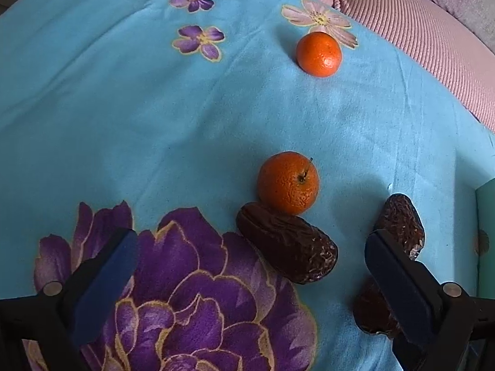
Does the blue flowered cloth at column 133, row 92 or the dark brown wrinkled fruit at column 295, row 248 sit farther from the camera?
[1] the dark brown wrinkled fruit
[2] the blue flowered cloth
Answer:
[2] the blue flowered cloth
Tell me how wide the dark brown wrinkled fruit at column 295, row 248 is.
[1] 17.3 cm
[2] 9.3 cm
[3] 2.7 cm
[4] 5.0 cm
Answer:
[3] 2.7 cm
